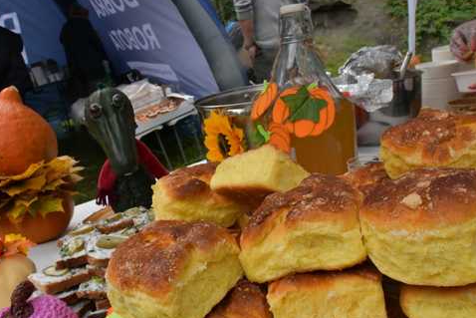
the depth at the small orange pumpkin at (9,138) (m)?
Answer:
about 1.192 meters
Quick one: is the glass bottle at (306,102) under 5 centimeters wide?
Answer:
no
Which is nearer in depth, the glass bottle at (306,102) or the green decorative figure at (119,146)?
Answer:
the glass bottle
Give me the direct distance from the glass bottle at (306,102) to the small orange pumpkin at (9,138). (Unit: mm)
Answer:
about 531 millimeters
